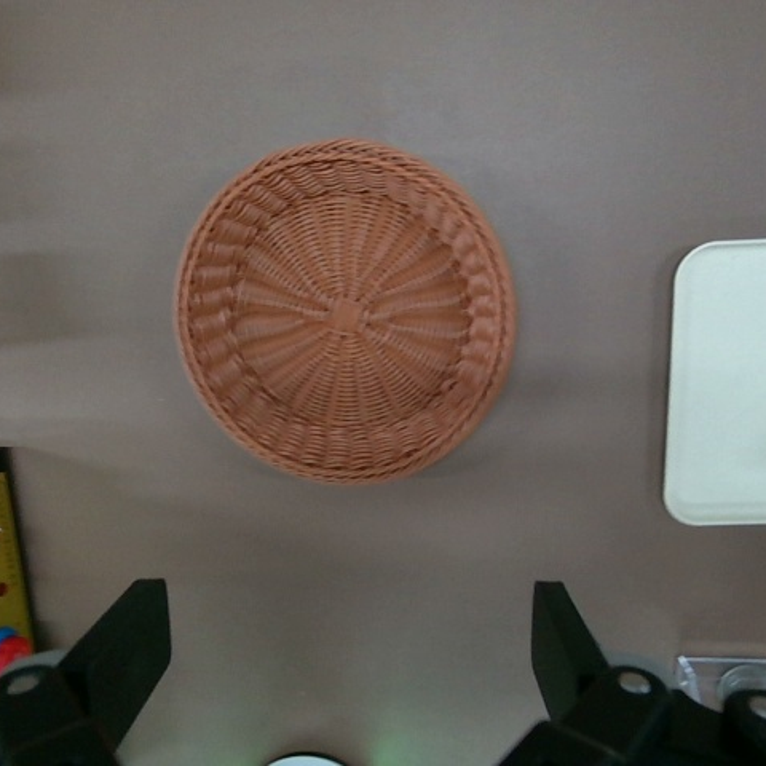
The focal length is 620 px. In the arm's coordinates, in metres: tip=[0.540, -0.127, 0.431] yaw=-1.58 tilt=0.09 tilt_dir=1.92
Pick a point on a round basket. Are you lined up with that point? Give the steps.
Round basket: at (345, 294)
Going straight down, the gripper lands at: (425, 358)
Error right in the image ≈ -0.072 m
Error up in the image ≈ 0.059 m
Image right, in the arm's axes = (cos(yaw), sin(yaw)) = (cos(-1.58), sin(-1.58)) = (-0.009, -1.000)
Image up, in the arm's axes = (-sin(yaw), cos(yaw)) = (1.000, -0.009)
Move = error right × image right + error up × image up = -0.072 × (-0.009, -1.000) + 0.059 × (1.000, -0.009) = (0.060, 0.071) m
New position = tip + move = (0.540, -0.127) + (0.060, 0.071) = (0.600, -0.056) m
Length of the move = √(0.060² + 0.071²) = 0.093 m
Lined up (within 0.02 m)? 0.093 ≥ 0.02, so no
